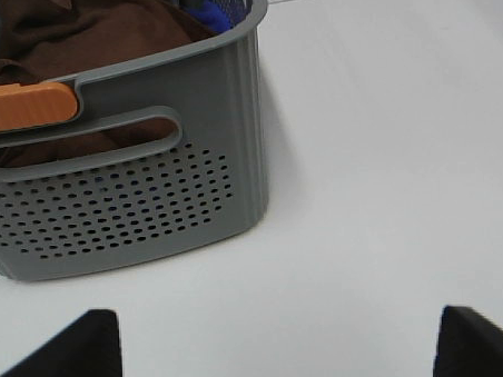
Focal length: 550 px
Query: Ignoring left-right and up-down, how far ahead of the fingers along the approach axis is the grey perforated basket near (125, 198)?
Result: Roughly 25.1 cm.
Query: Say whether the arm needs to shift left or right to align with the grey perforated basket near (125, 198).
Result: Left.
